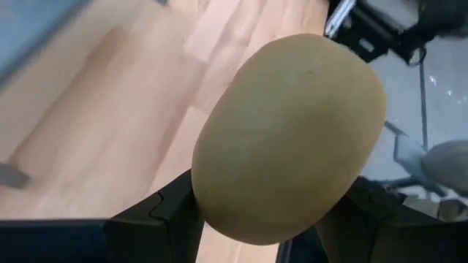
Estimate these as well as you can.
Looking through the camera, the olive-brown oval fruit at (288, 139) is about 6.2cm away.
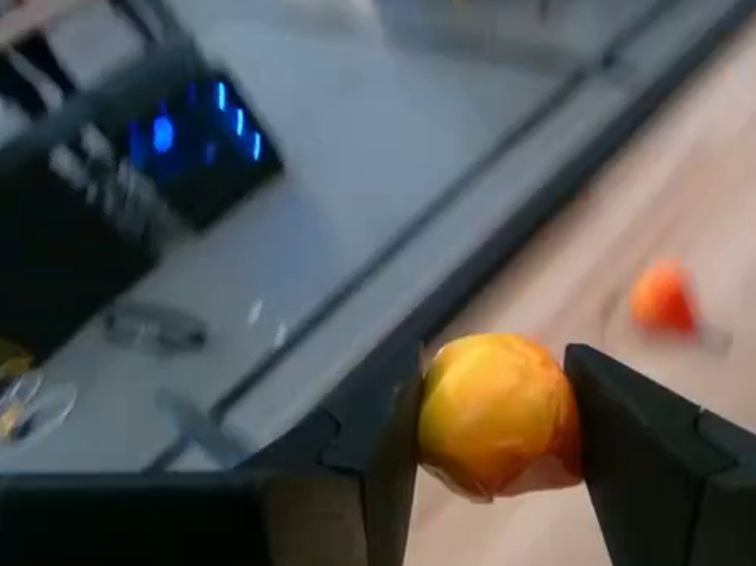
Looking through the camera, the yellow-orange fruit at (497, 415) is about 8.5cm away.
